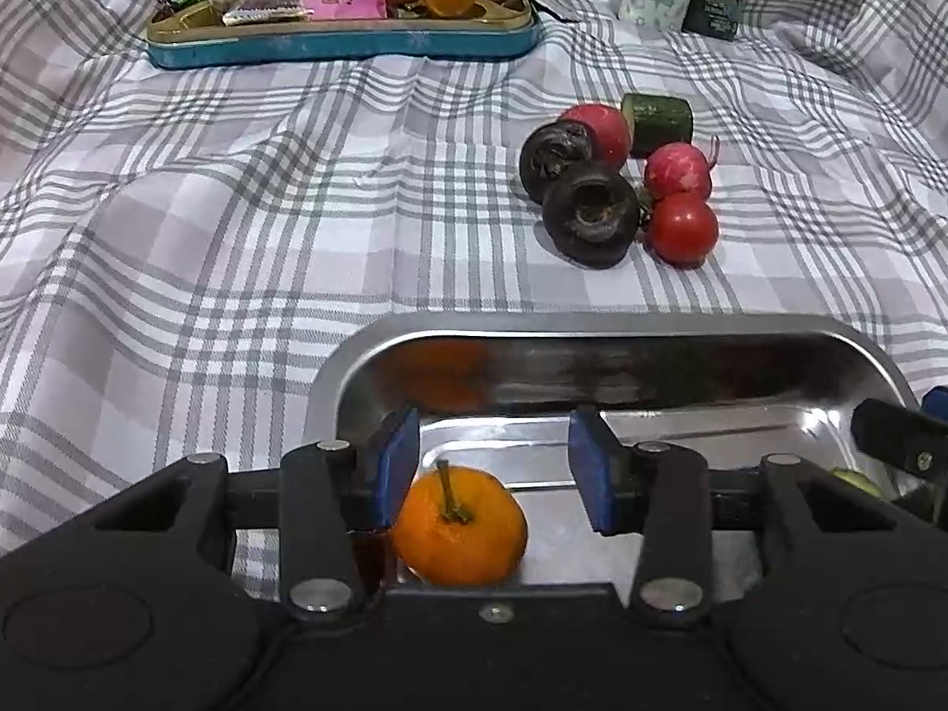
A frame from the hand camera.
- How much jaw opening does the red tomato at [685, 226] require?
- Roughly 3.3 centimetres.
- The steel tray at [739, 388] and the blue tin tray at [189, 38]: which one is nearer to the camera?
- The steel tray.
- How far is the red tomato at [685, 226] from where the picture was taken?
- Roughly 26.4 centimetres.
